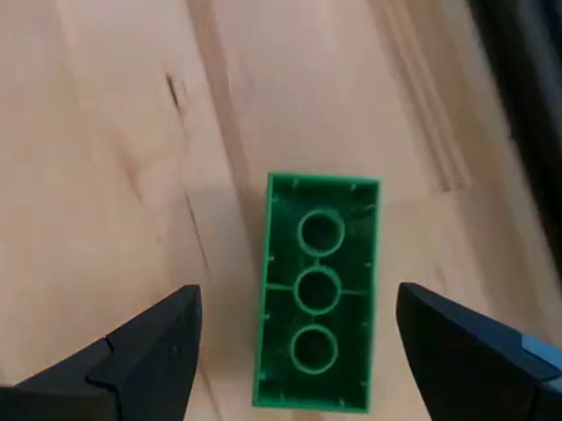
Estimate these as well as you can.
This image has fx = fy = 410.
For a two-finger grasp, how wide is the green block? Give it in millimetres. 32 millimetres.
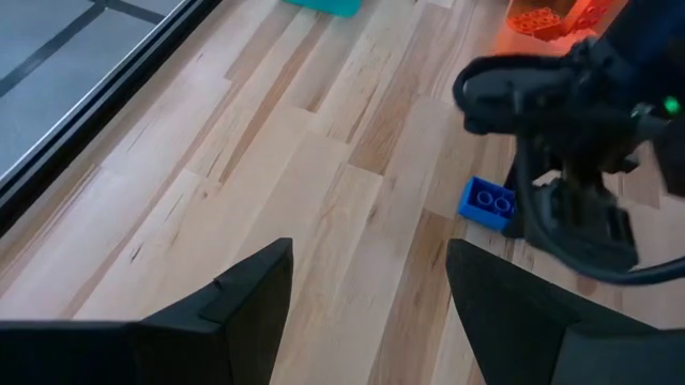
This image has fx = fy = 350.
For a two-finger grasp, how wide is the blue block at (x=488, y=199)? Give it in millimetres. 46 millimetres.
